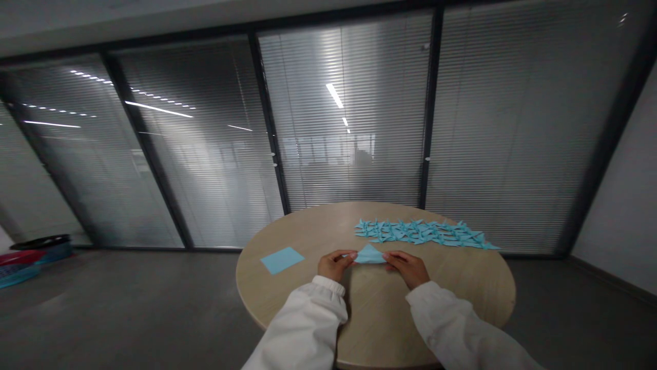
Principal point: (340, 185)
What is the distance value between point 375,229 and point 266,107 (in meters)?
1.29

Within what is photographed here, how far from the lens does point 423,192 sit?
1.26 meters

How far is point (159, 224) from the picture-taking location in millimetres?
1640

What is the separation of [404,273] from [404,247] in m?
0.21

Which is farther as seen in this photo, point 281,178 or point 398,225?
point 281,178

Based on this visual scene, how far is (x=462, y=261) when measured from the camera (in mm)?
461

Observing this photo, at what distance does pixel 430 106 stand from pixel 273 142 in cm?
112.0

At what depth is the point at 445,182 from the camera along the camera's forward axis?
1205mm

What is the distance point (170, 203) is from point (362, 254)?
207.2cm

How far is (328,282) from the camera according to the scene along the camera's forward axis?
31.9cm

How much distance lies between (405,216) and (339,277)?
52.7 cm

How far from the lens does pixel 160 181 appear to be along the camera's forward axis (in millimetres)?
1521

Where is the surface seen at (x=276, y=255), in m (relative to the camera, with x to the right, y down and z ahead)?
(-0.201, 0.294, 0.517)

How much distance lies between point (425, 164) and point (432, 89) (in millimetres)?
614

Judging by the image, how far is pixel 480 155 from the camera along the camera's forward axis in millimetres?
1151

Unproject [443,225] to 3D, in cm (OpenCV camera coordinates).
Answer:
(41.6, 21.2, 66.1)

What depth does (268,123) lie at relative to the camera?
1.18 m

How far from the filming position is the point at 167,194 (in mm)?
1562

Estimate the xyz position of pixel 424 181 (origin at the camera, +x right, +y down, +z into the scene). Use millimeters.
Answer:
(625, -42, 1223)
